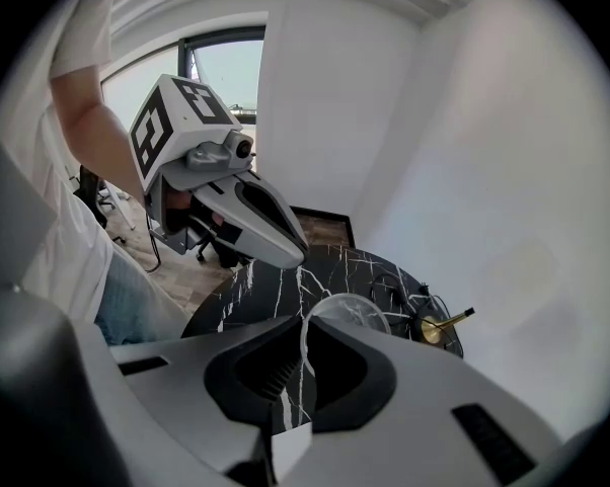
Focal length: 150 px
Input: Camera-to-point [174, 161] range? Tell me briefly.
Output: Around 0.085 m.
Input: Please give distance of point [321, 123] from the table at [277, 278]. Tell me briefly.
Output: Best guess: 1.213 m.
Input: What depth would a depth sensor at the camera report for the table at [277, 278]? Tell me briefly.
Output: About 0.416 m.
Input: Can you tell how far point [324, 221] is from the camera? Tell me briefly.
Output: Estimated at 1.691 m.
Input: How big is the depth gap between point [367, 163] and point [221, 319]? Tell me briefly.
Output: 0.902 m farther.
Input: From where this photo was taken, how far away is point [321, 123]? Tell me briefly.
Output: Depth: 1.010 m.
